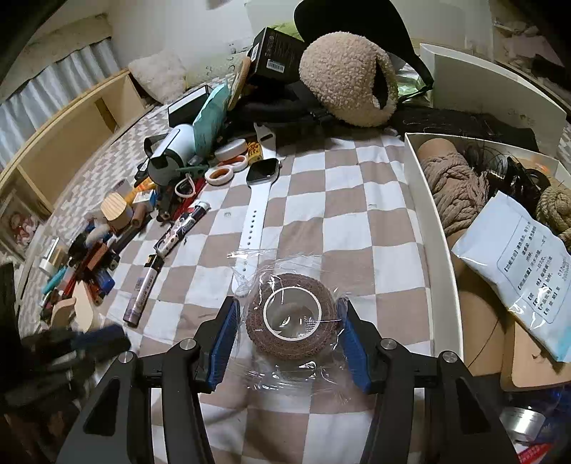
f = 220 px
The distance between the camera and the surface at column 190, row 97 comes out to 304 mm.
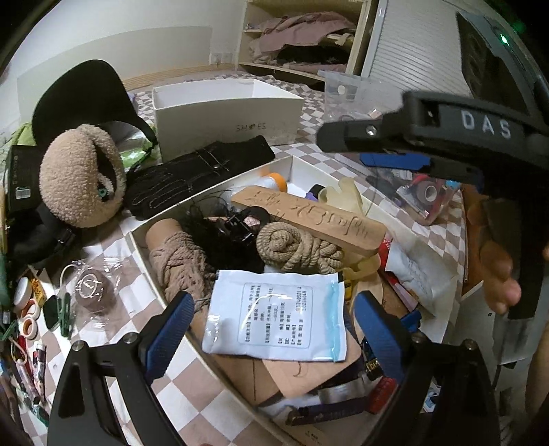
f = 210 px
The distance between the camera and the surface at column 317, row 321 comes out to 132 mm.
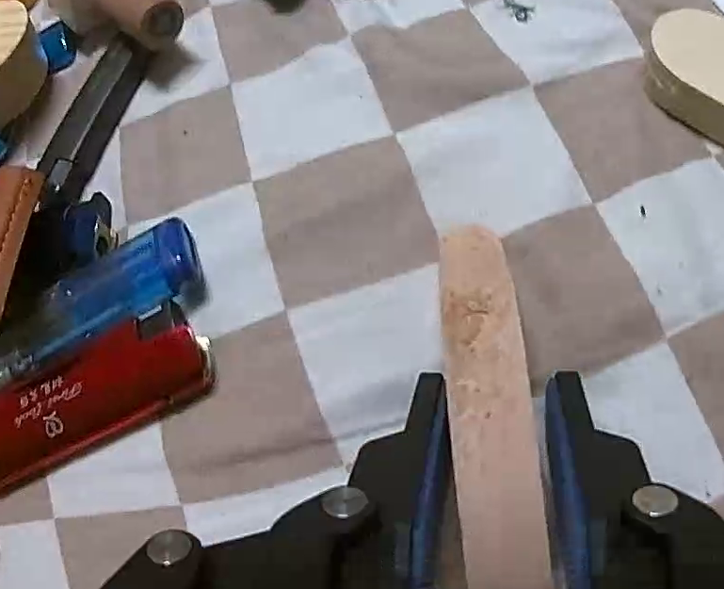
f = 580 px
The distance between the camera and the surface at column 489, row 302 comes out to 108 mm.
